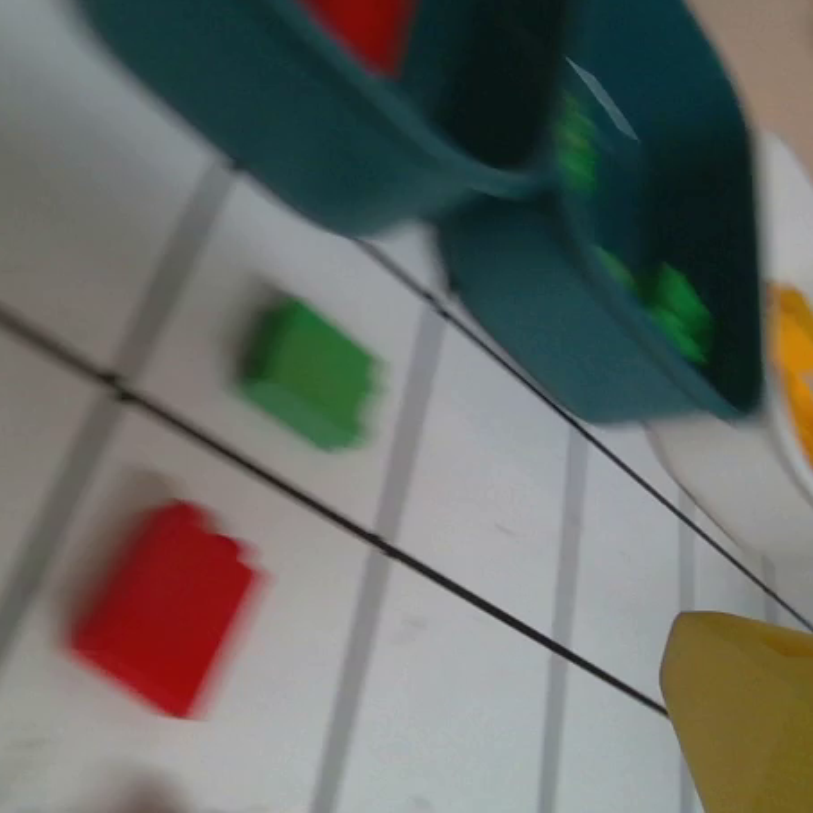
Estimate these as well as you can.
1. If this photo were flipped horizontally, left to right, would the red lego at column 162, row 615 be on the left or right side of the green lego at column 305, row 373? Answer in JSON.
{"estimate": "right"}
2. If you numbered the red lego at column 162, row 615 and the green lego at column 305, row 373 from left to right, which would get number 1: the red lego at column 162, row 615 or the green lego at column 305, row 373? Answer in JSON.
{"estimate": "the red lego"}
